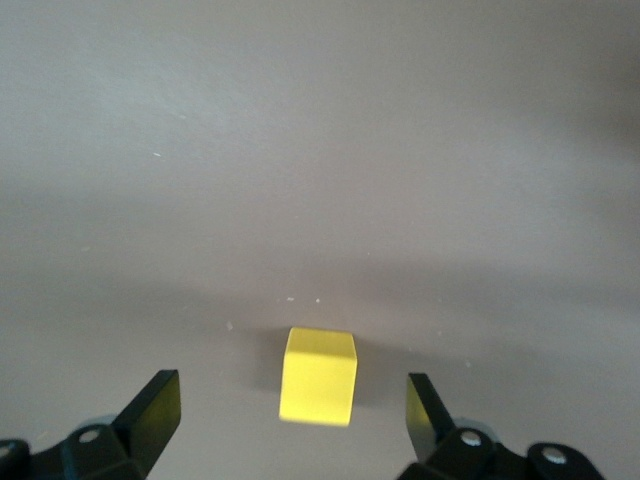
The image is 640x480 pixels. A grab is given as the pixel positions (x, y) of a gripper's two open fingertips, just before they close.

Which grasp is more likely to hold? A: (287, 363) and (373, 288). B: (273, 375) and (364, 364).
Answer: B

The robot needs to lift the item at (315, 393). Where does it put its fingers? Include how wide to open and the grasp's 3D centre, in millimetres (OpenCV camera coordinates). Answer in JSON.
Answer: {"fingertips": [[273, 363], [366, 372]], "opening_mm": 72, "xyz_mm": [-2, 97, 296]}

